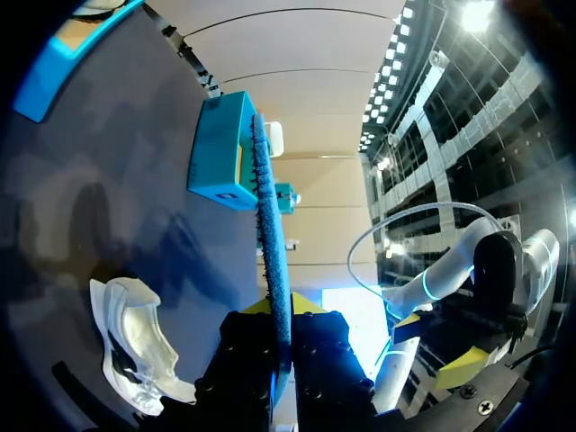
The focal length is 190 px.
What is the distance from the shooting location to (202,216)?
0.52 m

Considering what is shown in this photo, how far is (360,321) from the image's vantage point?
152.8cm

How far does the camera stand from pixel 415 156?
4.40m

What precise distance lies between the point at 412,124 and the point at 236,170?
5962 mm

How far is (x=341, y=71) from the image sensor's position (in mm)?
1465

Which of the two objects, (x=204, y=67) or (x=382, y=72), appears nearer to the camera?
(x=204, y=67)

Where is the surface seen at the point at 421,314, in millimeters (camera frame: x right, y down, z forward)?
(155, 108, 158)

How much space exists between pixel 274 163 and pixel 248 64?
1.62 metres

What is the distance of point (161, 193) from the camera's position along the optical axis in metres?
0.34

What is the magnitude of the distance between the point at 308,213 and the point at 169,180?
222.6 cm

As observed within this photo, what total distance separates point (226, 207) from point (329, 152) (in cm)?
263.4

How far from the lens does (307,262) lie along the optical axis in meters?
2.28

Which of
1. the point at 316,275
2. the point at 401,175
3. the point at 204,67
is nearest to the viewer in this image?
the point at 204,67

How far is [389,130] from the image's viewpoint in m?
5.33

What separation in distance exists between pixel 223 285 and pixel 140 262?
0.39 metres

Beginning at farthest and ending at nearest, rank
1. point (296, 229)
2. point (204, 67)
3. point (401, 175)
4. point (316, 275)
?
1. point (401, 175)
2. point (296, 229)
3. point (316, 275)
4. point (204, 67)

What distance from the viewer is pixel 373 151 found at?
6293mm

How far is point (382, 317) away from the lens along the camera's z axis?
4.911 ft

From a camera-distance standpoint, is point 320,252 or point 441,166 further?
point 441,166

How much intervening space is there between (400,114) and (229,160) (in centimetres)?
640.6

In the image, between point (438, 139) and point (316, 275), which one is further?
point (438, 139)

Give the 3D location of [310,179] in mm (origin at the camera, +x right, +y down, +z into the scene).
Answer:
(344, -597, 2721)

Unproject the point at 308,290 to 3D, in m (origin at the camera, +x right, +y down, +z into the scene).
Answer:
(0.259, 0.830, 2.154)
